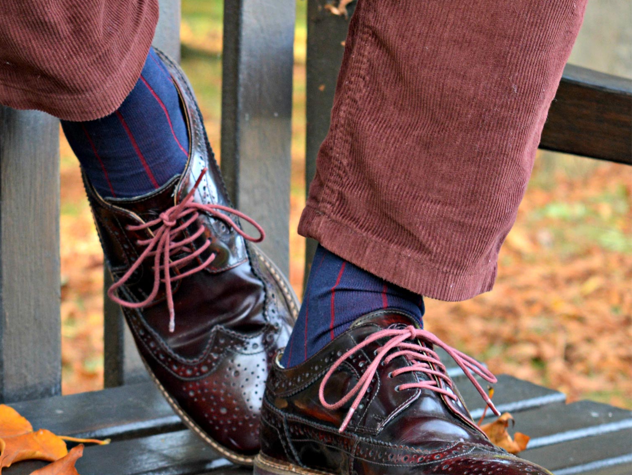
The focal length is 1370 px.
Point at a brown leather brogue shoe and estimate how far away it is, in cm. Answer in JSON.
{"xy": [198, 295], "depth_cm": 100.3}
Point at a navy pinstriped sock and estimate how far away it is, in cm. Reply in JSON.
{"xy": [134, 138], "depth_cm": 98.1}
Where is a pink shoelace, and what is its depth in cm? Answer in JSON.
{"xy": [417, 365], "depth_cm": 87.8}
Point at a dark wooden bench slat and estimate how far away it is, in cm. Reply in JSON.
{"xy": [258, 96], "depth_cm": 121.5}
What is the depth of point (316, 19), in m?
1.30
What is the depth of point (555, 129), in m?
1.18
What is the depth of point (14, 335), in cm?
110.3
